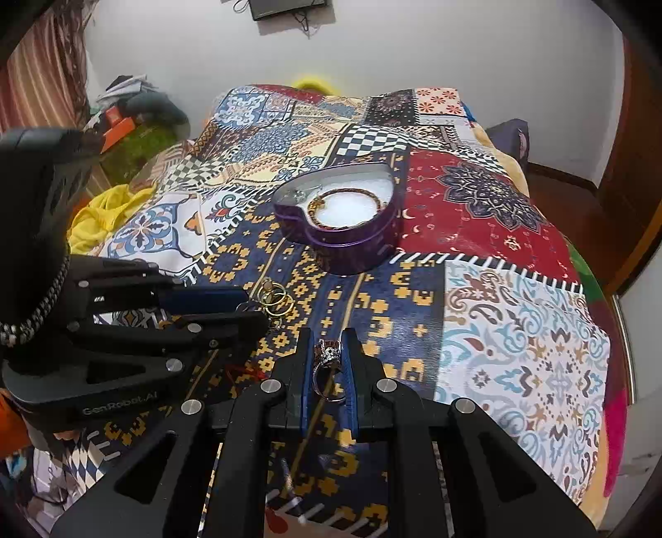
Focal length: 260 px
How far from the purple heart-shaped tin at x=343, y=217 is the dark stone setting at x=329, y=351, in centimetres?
~9.7 cm
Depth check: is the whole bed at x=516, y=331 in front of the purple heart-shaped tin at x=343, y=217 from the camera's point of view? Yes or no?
yes
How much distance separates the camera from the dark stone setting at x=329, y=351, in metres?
0.123 m from the camera.
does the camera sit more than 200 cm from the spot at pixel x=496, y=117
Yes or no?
no
